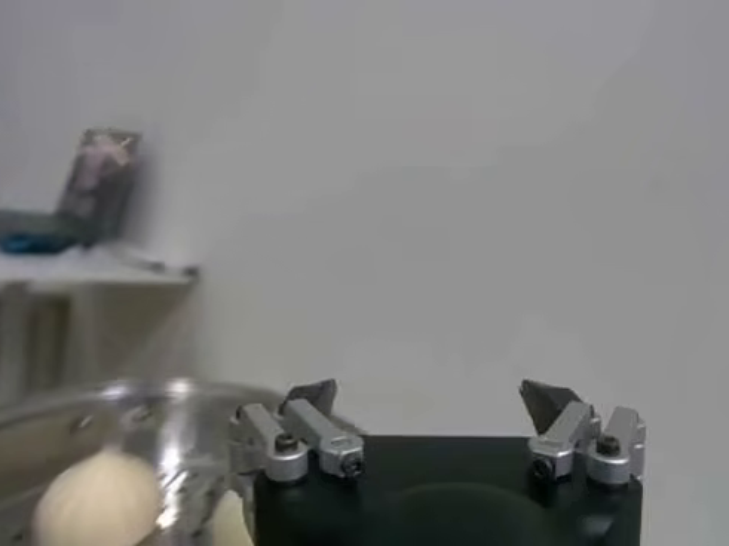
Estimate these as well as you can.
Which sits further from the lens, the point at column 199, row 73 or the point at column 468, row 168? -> the point at column 199, row 73
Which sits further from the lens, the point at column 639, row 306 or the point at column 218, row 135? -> the point at column 218, row 135
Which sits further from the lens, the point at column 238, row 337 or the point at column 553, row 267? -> the point at column 238, row 337
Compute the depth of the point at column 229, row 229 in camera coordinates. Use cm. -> 90.0 centimetres
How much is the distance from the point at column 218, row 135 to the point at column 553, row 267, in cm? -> 70.7 centimetres
